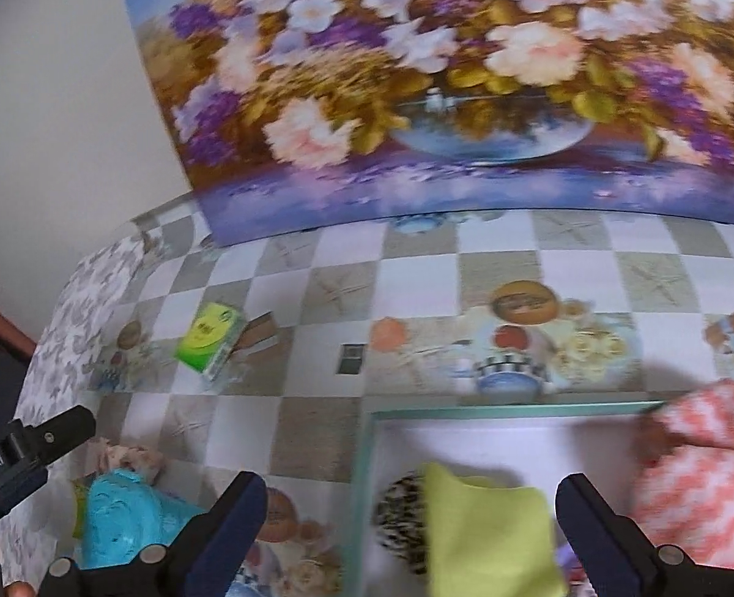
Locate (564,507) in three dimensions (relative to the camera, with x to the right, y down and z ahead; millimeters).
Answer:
(58, 60, 86)

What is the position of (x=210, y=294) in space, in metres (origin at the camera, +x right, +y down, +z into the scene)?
(-0.168, -0.009, 0.380)

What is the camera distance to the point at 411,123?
0.962 feet

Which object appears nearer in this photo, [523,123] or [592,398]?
[592,398]

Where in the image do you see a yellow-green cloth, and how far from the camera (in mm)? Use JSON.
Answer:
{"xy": [481, 567], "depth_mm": 125}

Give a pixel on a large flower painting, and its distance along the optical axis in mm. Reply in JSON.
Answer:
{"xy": [450, 77], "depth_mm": 261}

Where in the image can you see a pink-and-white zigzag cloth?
[725, 487]

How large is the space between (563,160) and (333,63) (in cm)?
20.8

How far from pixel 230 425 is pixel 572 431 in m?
0.25

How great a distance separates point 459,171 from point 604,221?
137 mm

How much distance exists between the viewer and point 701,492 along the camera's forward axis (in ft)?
0.33

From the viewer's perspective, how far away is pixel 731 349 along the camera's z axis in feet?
0.60

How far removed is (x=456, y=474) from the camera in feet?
0.67

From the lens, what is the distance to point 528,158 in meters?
0.29

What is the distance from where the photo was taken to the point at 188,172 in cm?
36.3

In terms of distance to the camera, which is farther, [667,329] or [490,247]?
[490,247]

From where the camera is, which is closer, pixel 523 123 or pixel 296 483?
pixel 296 483

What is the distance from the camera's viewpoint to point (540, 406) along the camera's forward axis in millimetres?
186

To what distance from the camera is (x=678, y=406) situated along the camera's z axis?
0.15 meters

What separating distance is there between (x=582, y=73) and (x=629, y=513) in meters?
0.32
